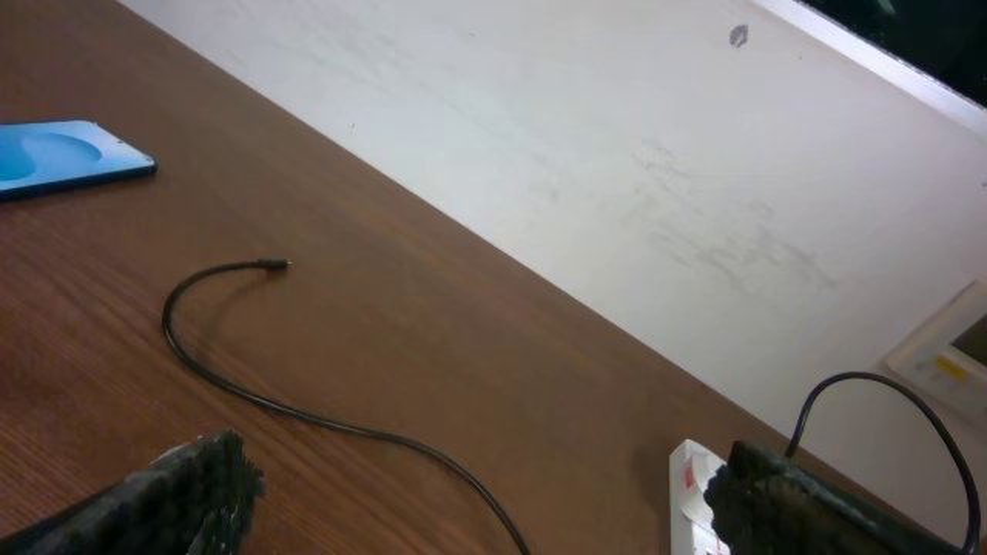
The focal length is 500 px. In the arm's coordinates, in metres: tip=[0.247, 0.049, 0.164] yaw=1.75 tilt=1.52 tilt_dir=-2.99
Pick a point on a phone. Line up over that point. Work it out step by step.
Phone: at (59, 154)
Going straight down, the gripper lands: below the image
Offset right in the image ~ -0.273 m
Offset up in the image ~ 0.290 m
Image right, in the arm's axes = (cos(yaw), sin(yaw)) = (cos(1.75), sin(1.75)) = (-0.178, 0.984)
Image up, in the arm's axes = (-sin(yaw), cos(yaw)) = (-0.984, -0.178)
Move = offset right * image right + offset up * image up = -0.273 * (-0.178, 0.984) + 0.290 * (-0.984, -0.178) = (-0.237, -0.320) m
Goal = tip + move = (0.247, 0.049) + (-0.237, -0.320) = (0.010, -0.271) m
Length of the move = sqrt((-0.237)**2 + (-0.320)**2) = 0.398 m
Already lined up (within 0.02 m)? 0.398 >= 0.02, so no
